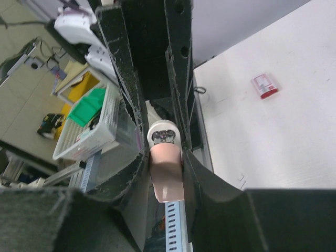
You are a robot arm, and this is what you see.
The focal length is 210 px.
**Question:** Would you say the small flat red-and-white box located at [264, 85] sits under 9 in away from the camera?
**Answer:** no

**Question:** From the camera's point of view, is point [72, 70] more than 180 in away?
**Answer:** no

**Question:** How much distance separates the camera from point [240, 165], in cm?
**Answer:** The range from the camera to point [240, 165] is 41.2 cm.

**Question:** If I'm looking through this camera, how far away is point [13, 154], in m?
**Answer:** Point [13, 154] appears at a camera distance of 2.171 m.

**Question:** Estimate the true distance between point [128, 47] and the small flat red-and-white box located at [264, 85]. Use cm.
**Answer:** A string stretched from point [128, 47] to the small flat red-and-white box located at [264, 85] would measure 39.5 cm.

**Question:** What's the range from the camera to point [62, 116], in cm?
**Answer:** Point [62, 116] sits 247.8 cm from the camera.

